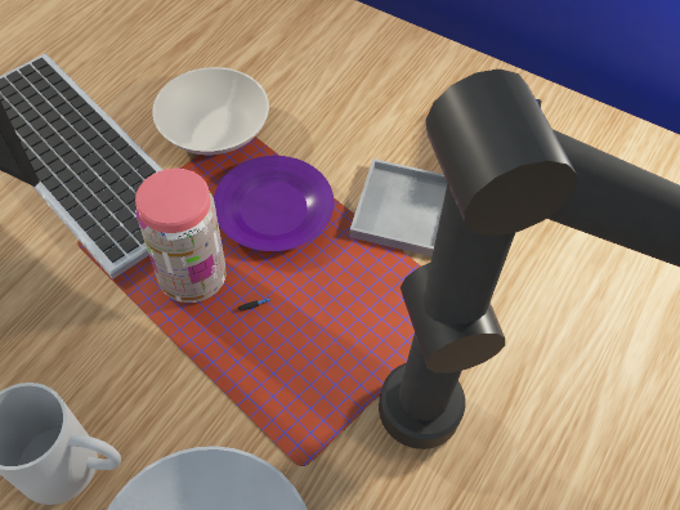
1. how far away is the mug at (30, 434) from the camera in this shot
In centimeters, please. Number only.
68.4
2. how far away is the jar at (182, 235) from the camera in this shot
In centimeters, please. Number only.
68.2
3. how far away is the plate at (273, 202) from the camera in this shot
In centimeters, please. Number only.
86.2
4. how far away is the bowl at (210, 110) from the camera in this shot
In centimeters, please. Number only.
94.2
